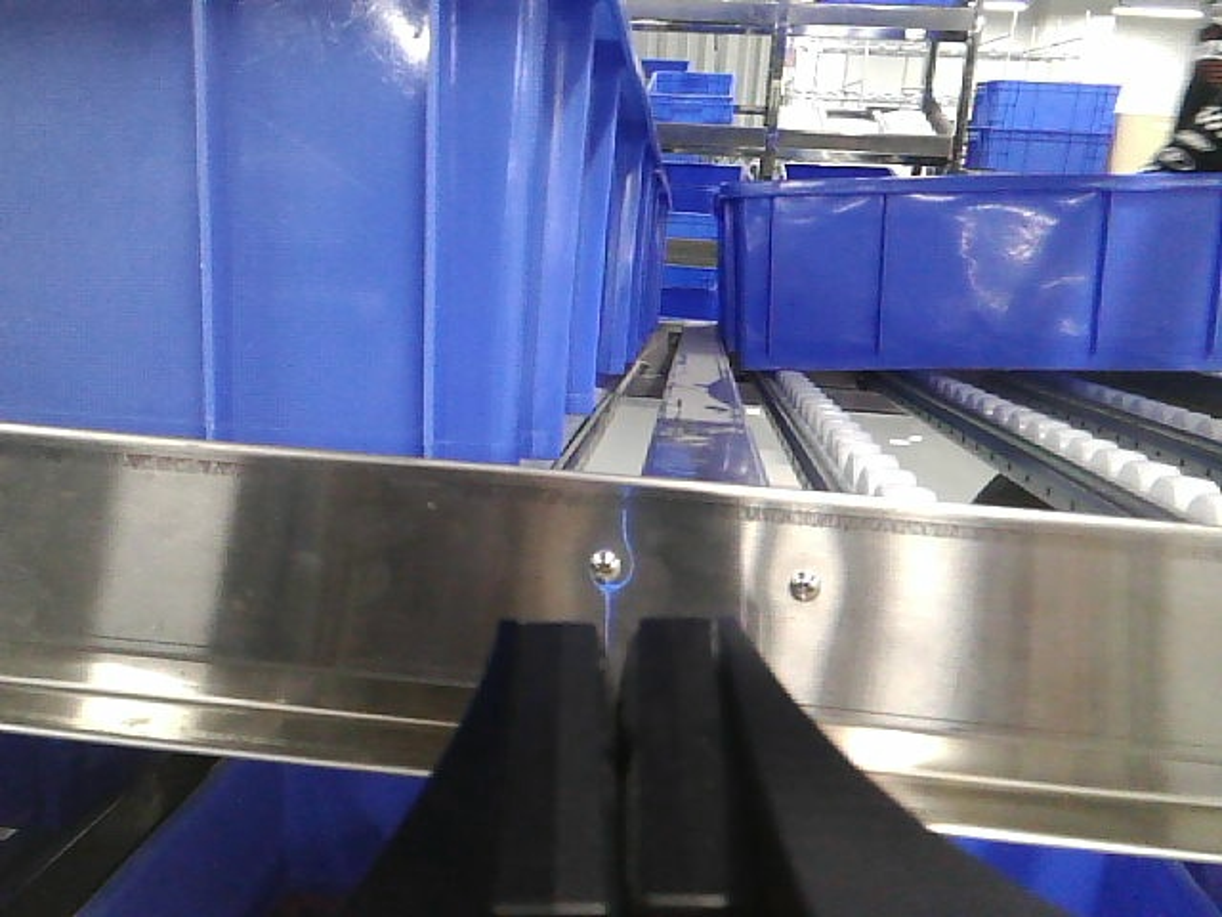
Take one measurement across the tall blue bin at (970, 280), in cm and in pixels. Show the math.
Physical size ≈ 16.4 cm
Edges: (970, 178), (970, 367)
Apparent size = 367 − 178 = 189 px
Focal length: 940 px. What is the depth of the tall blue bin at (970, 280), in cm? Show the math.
Depth = focal length × physical size ÷ apparent size = 940 × 16.4 ÷ 189 = 81.6 cm
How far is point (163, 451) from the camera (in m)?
0.262
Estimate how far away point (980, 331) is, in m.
0.836
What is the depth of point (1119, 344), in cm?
82.6
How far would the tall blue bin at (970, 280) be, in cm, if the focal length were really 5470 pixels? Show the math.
Depth = focal length × physical size ÷ apparent size = 5470 × 16.4 ÷ 189 = 474.6 cm
